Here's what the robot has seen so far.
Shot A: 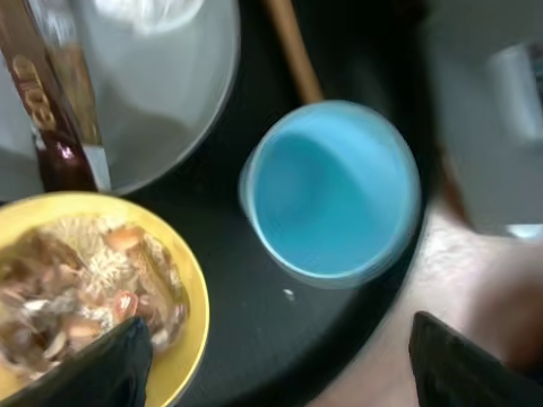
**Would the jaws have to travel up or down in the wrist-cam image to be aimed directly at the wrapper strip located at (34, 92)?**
up

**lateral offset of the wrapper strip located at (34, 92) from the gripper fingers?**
left: 4.6 in

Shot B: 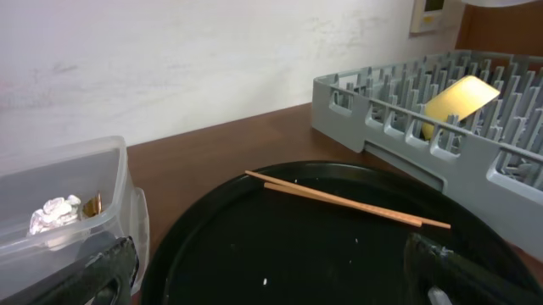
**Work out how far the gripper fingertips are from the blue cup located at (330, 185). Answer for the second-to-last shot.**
roughly 5.2 in

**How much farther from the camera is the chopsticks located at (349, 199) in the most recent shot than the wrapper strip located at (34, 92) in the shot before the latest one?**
8.1 in

